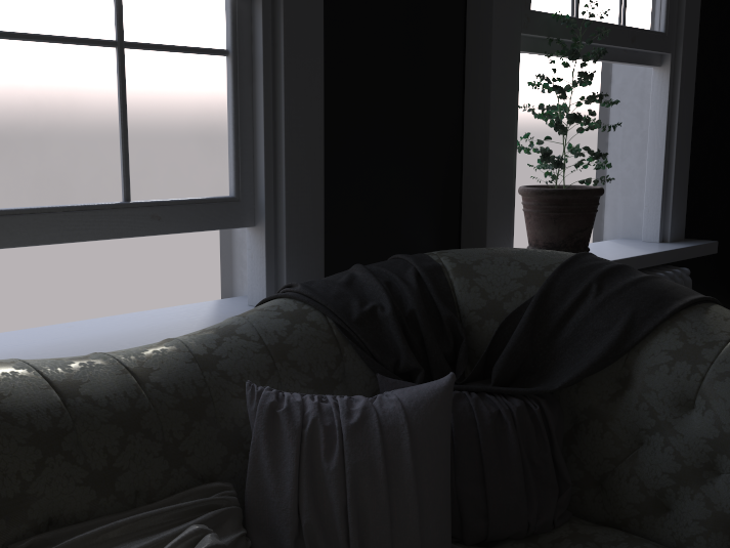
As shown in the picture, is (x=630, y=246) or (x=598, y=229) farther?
(x=598, y=229)

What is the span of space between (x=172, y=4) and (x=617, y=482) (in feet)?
6.16

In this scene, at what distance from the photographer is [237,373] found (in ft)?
7.41

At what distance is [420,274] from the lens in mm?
2651

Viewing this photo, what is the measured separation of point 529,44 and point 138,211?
6.86 ft

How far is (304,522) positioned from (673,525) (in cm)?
101

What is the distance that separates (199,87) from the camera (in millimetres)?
2818

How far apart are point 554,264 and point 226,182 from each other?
1.07 meters

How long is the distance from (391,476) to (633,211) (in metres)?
3.51

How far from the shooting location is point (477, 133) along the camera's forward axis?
3.78 m

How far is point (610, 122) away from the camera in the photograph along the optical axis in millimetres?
5214

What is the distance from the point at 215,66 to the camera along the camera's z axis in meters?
2.85

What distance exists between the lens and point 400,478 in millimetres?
2084

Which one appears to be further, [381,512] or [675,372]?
[675,372]

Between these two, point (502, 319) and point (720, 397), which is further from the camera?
point (502, 319)

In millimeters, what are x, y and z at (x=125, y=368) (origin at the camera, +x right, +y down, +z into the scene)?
(-564, 222, 2110)

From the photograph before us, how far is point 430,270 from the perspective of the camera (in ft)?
8.73

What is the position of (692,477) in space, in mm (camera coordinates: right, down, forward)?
(834, 520, 2332)

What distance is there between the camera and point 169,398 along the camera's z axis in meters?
2.11

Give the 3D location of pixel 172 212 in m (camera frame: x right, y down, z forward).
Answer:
(-0.59, -0.19, 2.76)

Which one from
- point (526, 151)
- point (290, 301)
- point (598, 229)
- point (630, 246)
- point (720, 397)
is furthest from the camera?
point (598, 229)

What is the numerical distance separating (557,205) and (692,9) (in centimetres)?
168

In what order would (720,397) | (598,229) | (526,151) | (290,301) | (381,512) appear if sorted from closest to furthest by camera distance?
(381,512) → (720,397) → (290,301) → (526,151) → (598,229)
